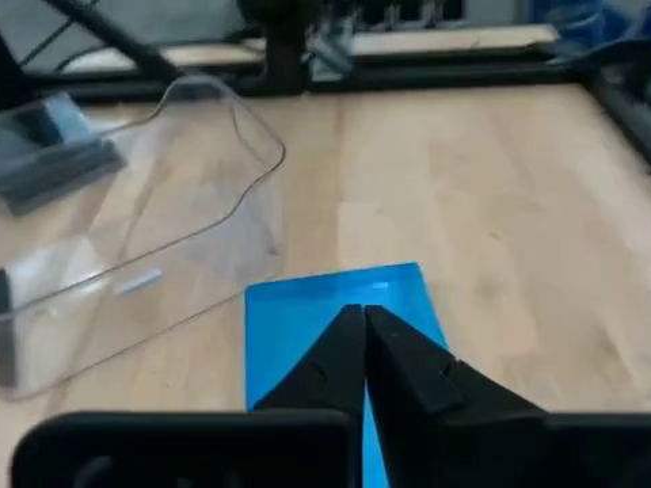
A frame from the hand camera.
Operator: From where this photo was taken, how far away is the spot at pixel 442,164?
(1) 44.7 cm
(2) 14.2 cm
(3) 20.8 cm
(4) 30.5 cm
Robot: (1)
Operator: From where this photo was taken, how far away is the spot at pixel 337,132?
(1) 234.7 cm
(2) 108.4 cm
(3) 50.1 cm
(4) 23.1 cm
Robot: (3)
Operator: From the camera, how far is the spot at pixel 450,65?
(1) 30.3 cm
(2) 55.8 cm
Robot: (2)
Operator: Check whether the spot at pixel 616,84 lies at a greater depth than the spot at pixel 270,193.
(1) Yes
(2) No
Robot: (1)
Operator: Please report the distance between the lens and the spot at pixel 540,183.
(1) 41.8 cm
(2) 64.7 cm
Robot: (1)
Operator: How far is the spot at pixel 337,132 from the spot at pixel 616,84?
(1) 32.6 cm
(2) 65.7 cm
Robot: (1)
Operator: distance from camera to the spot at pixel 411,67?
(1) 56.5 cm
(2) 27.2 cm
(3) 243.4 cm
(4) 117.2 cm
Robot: (1)
